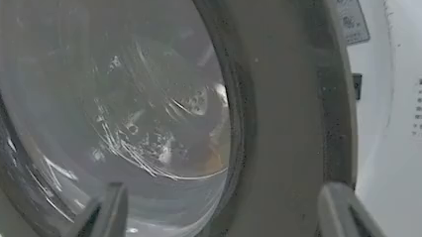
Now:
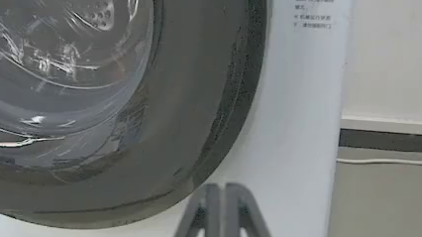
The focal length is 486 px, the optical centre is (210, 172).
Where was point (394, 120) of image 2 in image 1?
out of view
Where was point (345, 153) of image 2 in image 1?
out of view
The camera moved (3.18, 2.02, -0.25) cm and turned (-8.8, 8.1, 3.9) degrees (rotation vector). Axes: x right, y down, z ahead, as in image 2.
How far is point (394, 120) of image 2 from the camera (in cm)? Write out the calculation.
Match in image 1: out of view, so can't triangulate
Estimated depth ≈ 98.1 cm
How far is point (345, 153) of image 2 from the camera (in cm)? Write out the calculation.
Match in image 1: out of view, so can't triangulate
Estimated depth ≈ 103.0 cm
